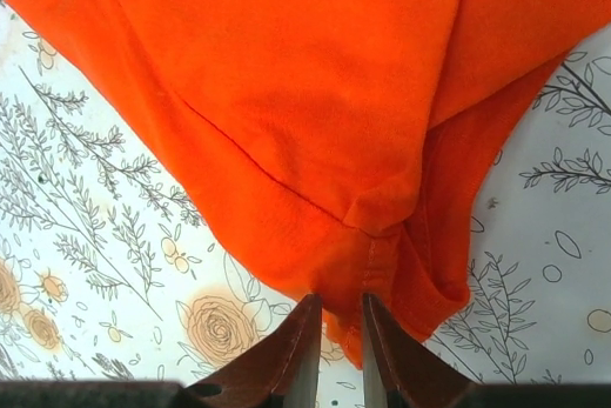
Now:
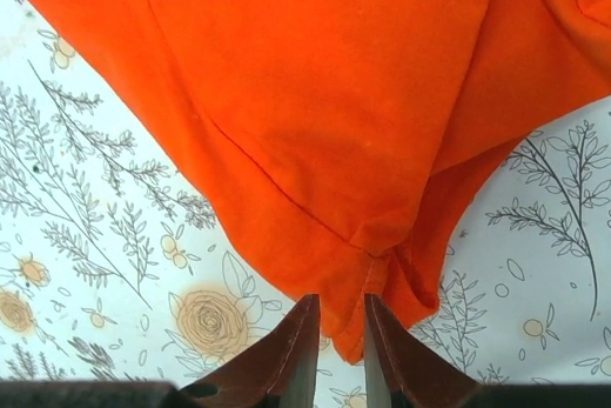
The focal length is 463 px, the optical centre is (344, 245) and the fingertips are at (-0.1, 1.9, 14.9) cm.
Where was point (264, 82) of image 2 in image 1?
[228, 41]
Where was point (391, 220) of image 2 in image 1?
[390, 189]
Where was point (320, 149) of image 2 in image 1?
[297, 111]
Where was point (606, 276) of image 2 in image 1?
out of view
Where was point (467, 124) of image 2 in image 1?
[474, 51]
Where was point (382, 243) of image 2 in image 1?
[382, 220]
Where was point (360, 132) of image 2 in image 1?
[339, 82]
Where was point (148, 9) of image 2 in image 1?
out of view
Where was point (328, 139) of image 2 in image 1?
[304, 97]
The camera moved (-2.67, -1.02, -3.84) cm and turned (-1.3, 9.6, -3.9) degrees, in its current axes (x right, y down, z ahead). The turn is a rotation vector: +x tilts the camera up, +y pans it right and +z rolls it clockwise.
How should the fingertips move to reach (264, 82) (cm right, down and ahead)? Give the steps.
Match in image 1: (228, 41)
Lens distortion: small
With the camera's turn undone = (228, 41) rotated by (1.3, -9.6, 3.9) degrees = (155, 6)
Parallax in x = 155 - 264 = -109 px
Pixels from centre = 155 - 344 = -189 px
Depth = (focal length * move right - pixels from centre * move ahead) / parallax = (463 * (-2.67) - (-189) * (-3.84)) / (-109) = (-1236.21 - 725.76) / (-109) = -1961.97 / (-109) = 18.0 cm
Right of the camera = (x - centre x) * depth / focal length = (264 - 344) * 18.0 / 463 = -3.1 cm
Down from the camera = (y - centre y) * depth / focal length = (82 - 245) * 18.0 / 463 = -6.3 cm
From the fingertips = (right, down, depth) - fingertips = (-3.1, -6.3, 18.0) - (-0.1, 1.9, 14.9) = (-3.0, -8.2, 3.1) cm
Between the fingers? no
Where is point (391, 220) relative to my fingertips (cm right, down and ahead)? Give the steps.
Match in image 1: (390, 189)
Lens distortion: small
With the camera's turn undone = (390, 189) rotated by (1.3, -9.6, 3.9) degrees = (316, 179)
Parallax in x = 316 - 391 = -75 px
Pixels from centre = 316 - 344 = -28 px
Depth = (focal length * move right - pixels from centre * move ahead) / parallax = (463 * (-2.67) - (-28) * (-3.84)) / (-75) = (-1236.21 - 107.52) / (-75) = -1343.73 / (-75) = 17.9 cm
Right of the camera = (x - centre x) * depth / focal length = (391 - 344) * 17.9 / 463 = 1.8 cm
Down from the camera = (y - centre y) * depth / focal length = (220 - 245) * 17.9 / 463 = -1.0 cm
From the fingertips = (right, down, depth) - fingertips = (1.8, -1.0, 17.9) - (-0.1, 1.9, 14.9) = (1.9, -2.9, 3.0) cm
Between the fingers? no
